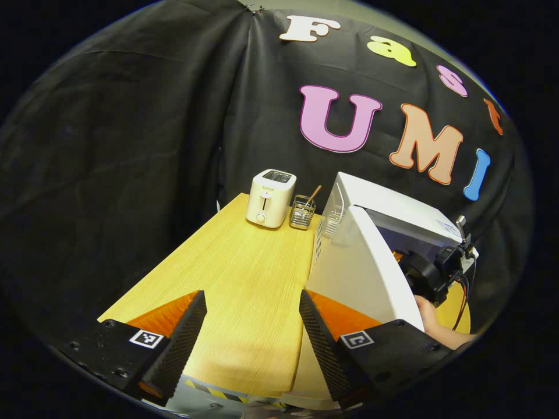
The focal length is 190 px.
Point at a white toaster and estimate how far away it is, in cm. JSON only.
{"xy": [271, 190], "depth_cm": 52.3}
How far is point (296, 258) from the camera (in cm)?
47.8
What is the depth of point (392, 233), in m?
0.26
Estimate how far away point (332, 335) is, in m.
0.07
